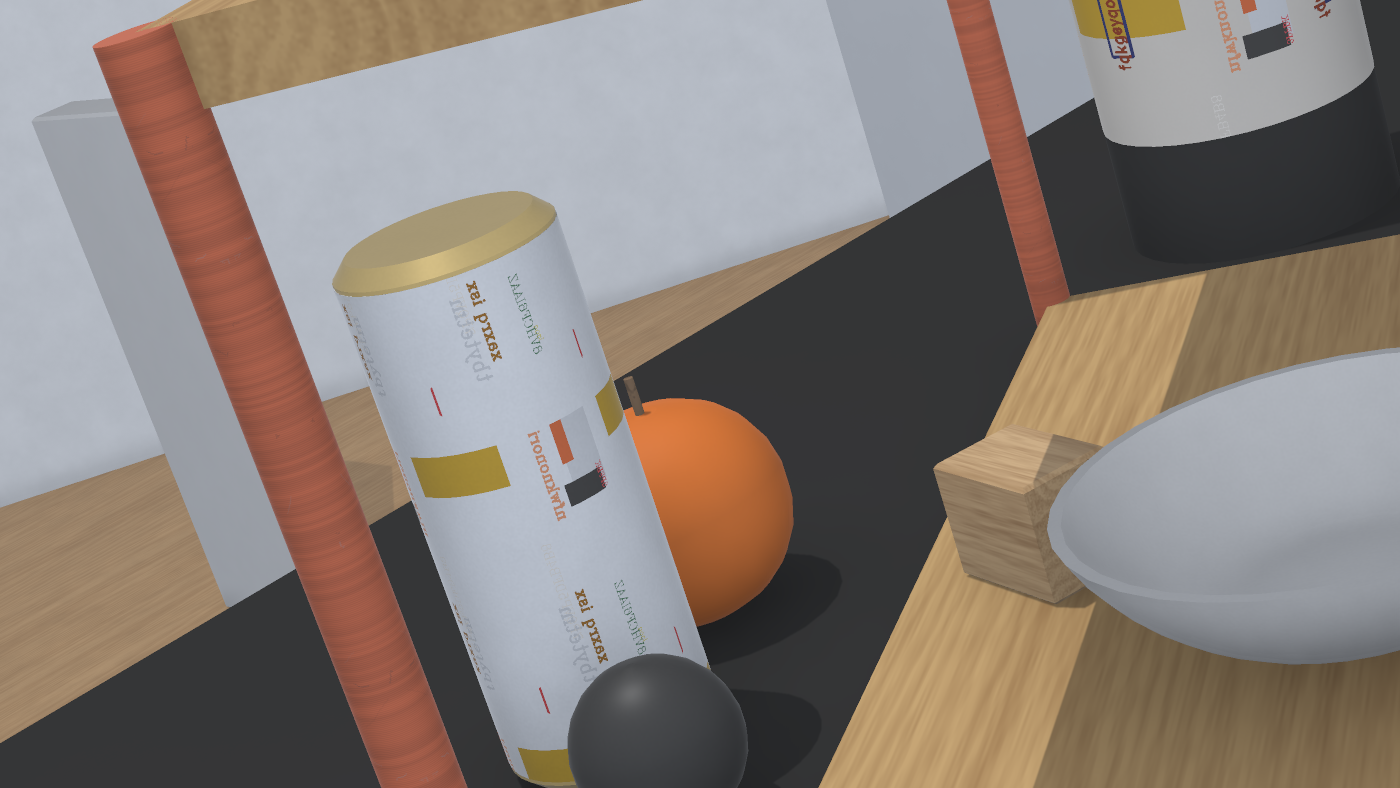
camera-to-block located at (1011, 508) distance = 58.4cm.
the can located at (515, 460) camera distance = 56.8cm.
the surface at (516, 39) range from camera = 397.5cm.
